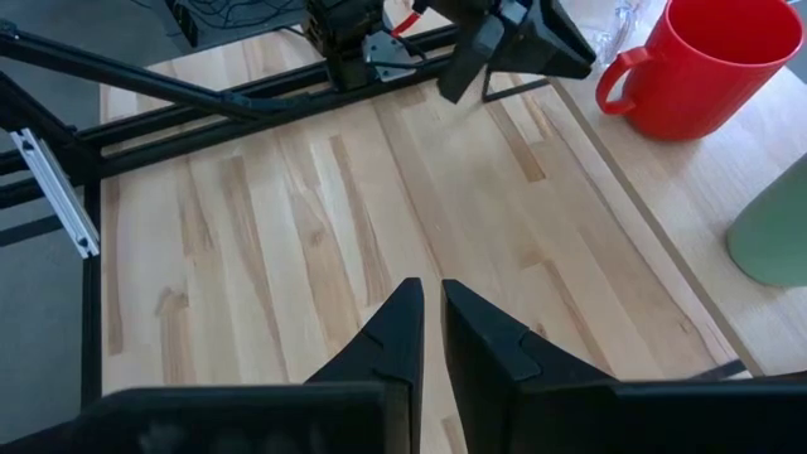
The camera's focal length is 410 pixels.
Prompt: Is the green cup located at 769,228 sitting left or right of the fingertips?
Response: Relative to my fingers, the green cup located at 769,228 is on my right.

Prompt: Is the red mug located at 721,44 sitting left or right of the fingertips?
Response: Relative to my fingers, the red mug located at 721,44 is on my right.

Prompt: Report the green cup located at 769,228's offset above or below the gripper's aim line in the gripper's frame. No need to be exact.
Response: The up/down move of the end effector in its own frame that lines it up with the green cup located at 769,228 is 4cm down.

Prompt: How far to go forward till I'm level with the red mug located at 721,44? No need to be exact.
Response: The gripper's remaining advance to be level with the red mug located at 721,44 is 25cm.

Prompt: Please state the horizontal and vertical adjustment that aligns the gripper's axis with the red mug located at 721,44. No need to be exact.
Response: To center the red mug located at 721,44 on the tool axis, the gripper moves 24cm right and 8cm up.

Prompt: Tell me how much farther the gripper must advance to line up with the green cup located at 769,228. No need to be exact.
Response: Counting only the direction the gripper points, the green cup located at 769,228 is ahead of the jaw tips by 14cm.

